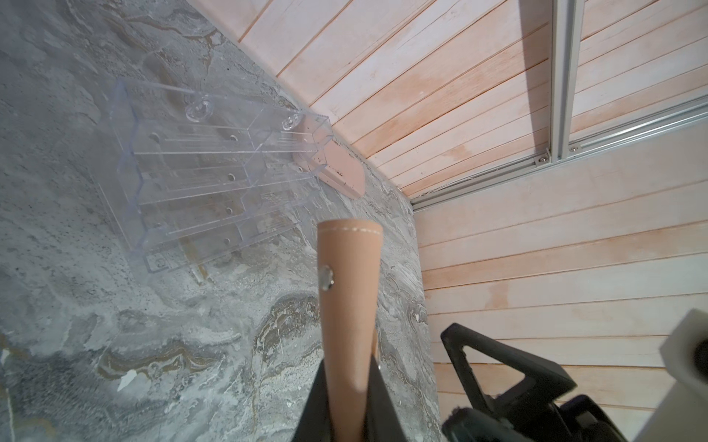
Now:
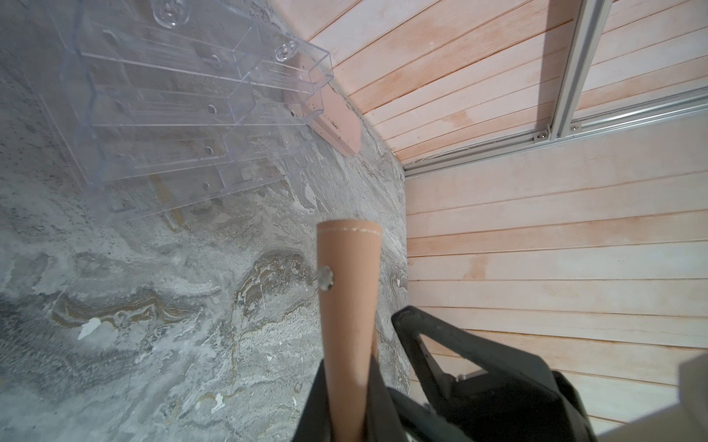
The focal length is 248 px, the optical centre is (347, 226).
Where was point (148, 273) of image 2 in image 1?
[177, 325]
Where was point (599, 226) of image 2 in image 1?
[620, 242]
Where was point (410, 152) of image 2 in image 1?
[416, 187]
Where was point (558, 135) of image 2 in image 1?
[558, 157]
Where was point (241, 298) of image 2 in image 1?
[260, 344]
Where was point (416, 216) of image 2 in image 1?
[428, 248]
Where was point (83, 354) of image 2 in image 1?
[121, 405]
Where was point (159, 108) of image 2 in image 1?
[188, 181]
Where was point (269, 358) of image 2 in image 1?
[289, 404]
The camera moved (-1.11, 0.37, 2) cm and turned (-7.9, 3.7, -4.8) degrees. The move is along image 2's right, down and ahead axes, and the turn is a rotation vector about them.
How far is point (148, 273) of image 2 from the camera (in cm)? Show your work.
Same point in image 1: (177, 325)
Lens distortion: small
Without the rotation = (177, 325) rotated by (7.9, -3.7, 4.8) degrees = (154, 276)
Shift in x = 154 − 148 = 6 px, too small to triangulate
Depth ≈ 18.6 cm
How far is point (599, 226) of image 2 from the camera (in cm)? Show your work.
Same point in image 1: (620, 242)
Lens distortion: small
Without the rotation = (620, 242) rotated by (7.9, -3.7, 4.8) degrees = (585, 228)
Shift in x = 585 − 599 = -14 px
Pixels from centre = 585 − 347 = 238 px
Depth = (focal length × move right − pixels from centre × move ahead) ÷ shift = (248 × (-1.11) − 238 × 2) ÷ (-14) = (-275.28 − 476) ÷ (-14) = -751.28 ÷ (-14) = 53.7 cm
